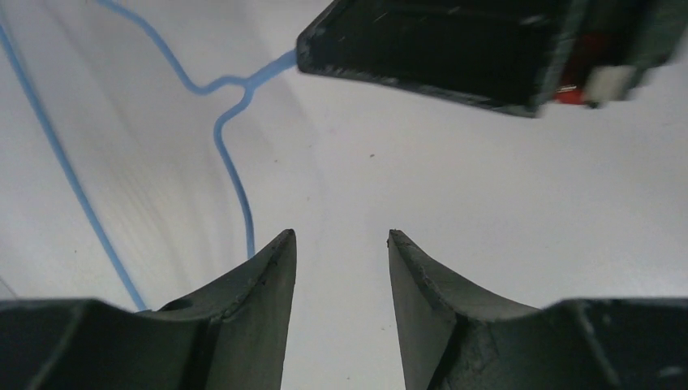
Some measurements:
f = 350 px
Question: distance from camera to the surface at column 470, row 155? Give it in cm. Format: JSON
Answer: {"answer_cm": 22.7}

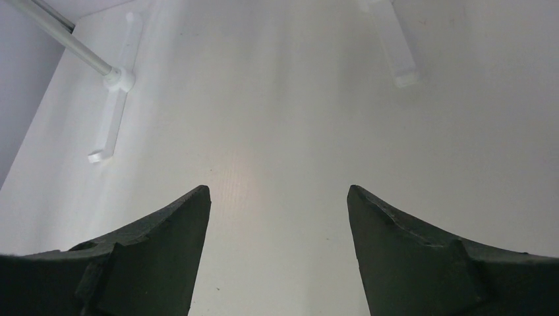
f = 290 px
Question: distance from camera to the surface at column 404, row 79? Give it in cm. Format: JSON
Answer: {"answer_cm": 35.9}

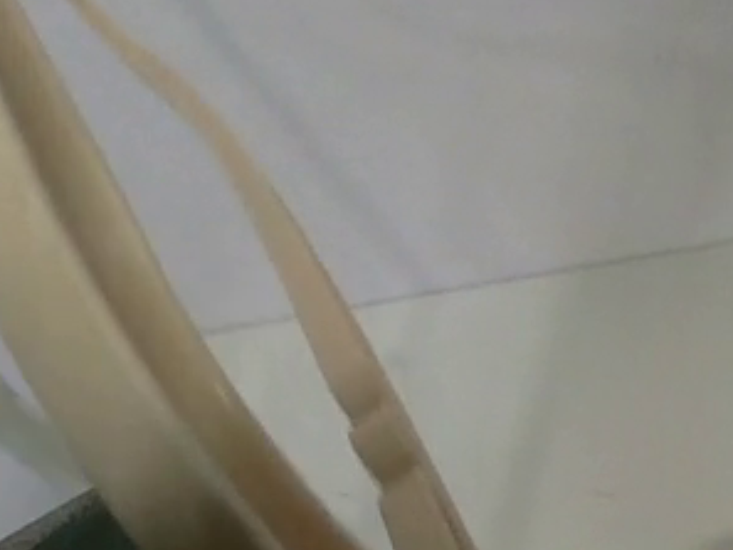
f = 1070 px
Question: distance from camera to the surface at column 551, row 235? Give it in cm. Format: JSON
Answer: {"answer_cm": 69.5}

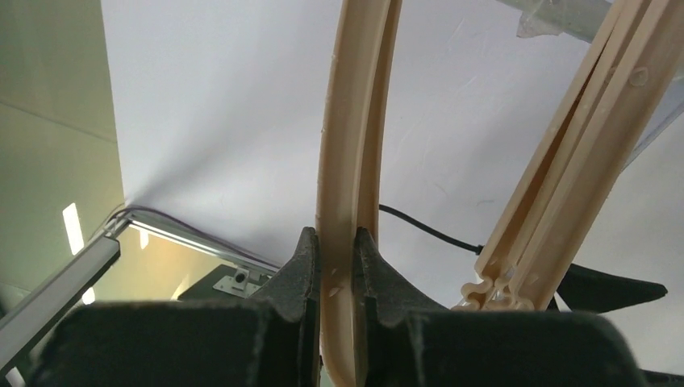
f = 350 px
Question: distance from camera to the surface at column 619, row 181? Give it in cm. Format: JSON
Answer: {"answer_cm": 54.7}

